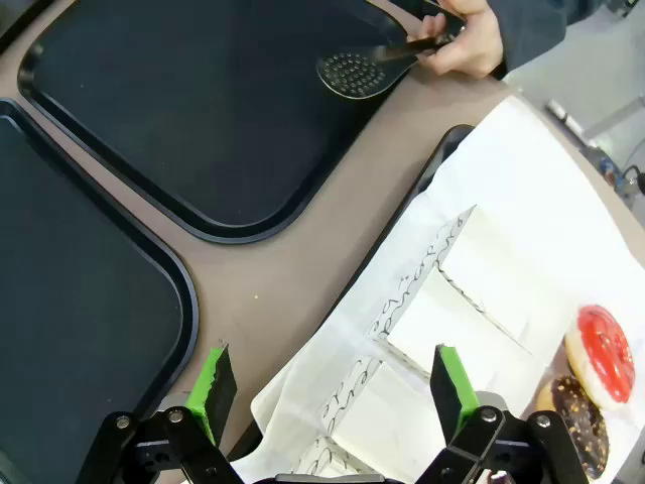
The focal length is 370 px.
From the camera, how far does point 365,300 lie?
0.725 feet

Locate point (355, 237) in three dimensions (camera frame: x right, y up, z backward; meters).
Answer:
(0.023, 0.008, -0.265)

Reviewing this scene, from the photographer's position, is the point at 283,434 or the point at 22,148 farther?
the point at 22,148

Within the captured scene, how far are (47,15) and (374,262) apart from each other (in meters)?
0.443

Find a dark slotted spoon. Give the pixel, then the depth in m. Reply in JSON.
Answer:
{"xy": [352, 73], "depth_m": 0.290}

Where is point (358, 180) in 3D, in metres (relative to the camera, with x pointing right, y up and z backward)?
(0.027, 0.052, -0.273)

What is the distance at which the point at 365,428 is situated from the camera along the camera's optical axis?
0.187m

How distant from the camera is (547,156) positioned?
253 mm

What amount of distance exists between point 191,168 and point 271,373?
0.523ft

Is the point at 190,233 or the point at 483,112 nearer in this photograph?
the point at 190,233

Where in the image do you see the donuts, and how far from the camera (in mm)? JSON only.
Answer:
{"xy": [602, 353], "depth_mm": 210}

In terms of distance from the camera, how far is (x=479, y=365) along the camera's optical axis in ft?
0.649

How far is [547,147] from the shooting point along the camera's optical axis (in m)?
0.254

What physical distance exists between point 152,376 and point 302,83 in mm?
255

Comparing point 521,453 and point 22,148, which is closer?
point 521,453

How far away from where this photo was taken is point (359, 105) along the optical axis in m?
0.284

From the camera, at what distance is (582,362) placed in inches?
8.54

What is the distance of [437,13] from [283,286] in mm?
291

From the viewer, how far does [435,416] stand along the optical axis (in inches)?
7.58
